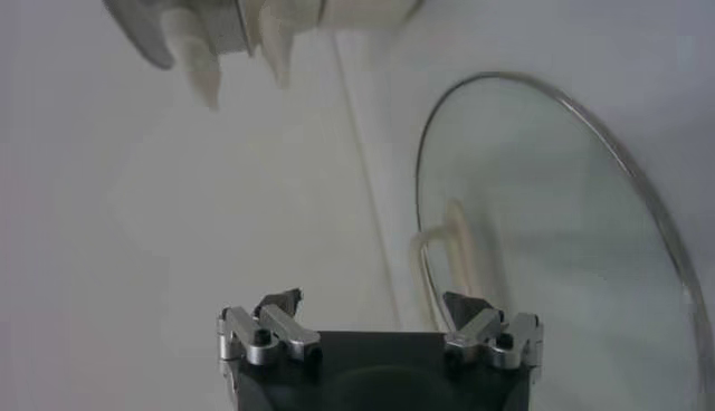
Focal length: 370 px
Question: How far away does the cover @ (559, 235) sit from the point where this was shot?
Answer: Approximately 0.228 metres

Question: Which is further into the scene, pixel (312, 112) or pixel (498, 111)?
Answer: Pixel (312, 112)

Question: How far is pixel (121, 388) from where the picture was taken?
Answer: Approximately 0.553 metres

